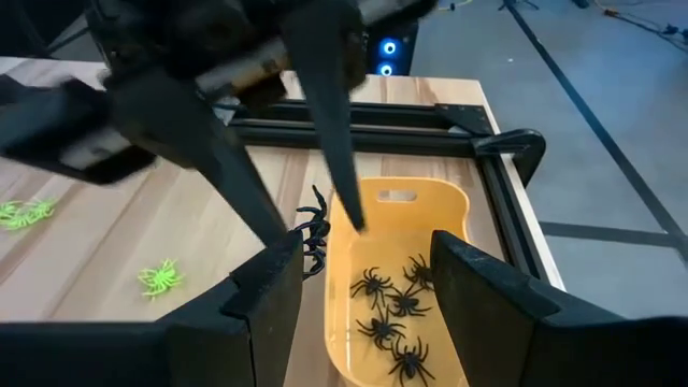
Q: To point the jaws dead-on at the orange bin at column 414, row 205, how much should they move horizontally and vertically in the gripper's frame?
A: To line the gripper up with the orange bin at column 414, row 205 in its own frame, it should move 1.9 in right and 2.2 in down.
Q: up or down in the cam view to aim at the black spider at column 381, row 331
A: Go down to aim at the black spider at column 381, row 331.
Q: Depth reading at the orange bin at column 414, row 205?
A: The camera is 11.3 in from the orange bin.
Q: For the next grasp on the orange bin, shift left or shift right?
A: Right, no doubt.
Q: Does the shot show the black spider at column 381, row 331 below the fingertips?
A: Yes.
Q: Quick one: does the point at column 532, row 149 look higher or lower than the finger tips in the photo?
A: In the photo, the point at column 532, row 149 appears higher than the finger tips.
